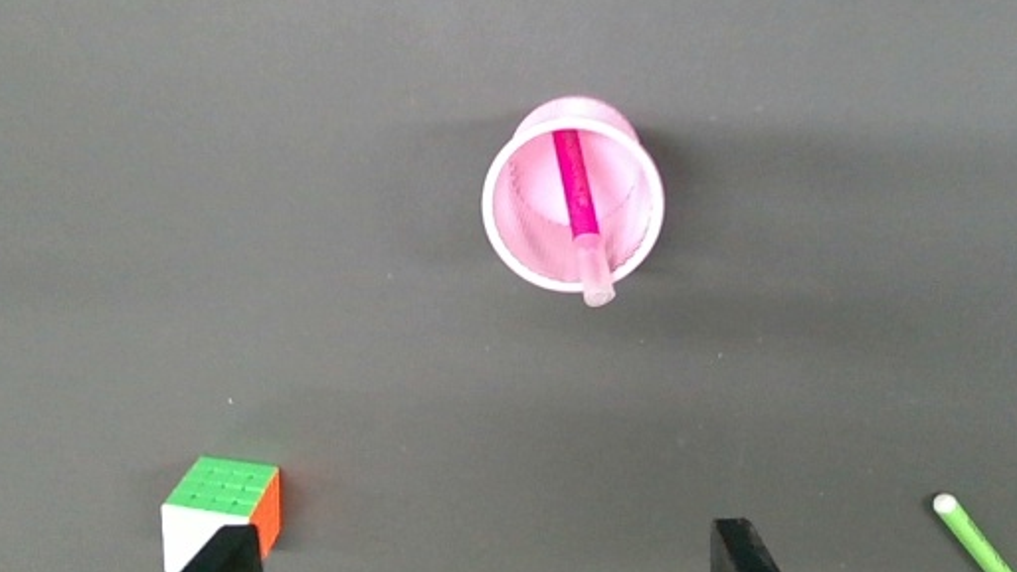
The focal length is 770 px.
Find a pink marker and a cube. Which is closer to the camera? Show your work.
Pink marker: at (592, 254), depth ≈ 39.2 cm
Cube: at (222, 491), depth ≈ 53.2 cm
Compare the depths: 39.2 < 53.2
Closer: pink marker
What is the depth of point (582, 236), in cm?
39.4
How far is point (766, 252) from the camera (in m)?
0.483
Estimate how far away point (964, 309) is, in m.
0.490
